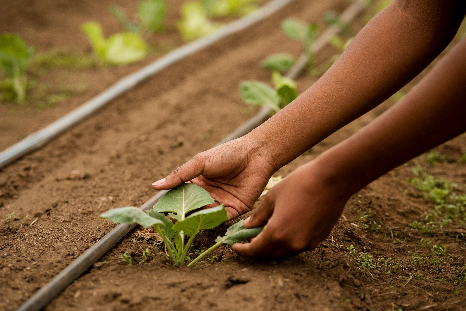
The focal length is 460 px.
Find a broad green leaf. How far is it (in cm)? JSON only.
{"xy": [130, 216], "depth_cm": 48.5}
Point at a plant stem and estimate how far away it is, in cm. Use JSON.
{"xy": [204, 253], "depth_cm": 52.1}
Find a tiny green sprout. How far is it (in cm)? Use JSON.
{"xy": [183, 223], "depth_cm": 50.8}
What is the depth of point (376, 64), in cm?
54.2
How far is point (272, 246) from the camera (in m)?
0.490
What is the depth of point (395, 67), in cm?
54.1
